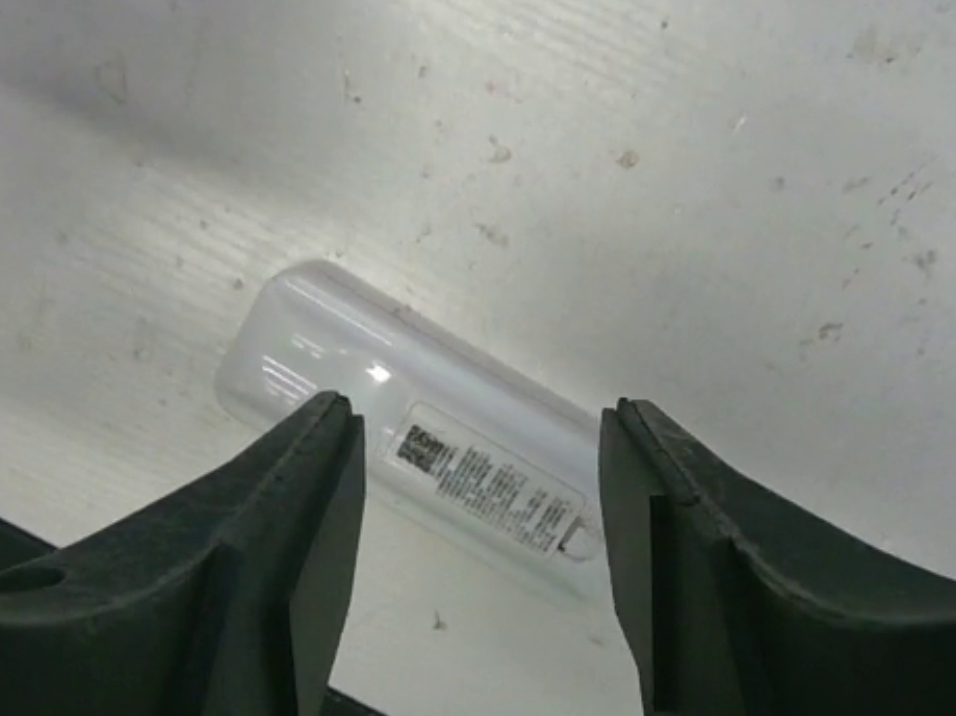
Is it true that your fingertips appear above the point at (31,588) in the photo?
yes
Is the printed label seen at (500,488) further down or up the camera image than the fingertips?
down
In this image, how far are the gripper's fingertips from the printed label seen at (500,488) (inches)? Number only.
4.3
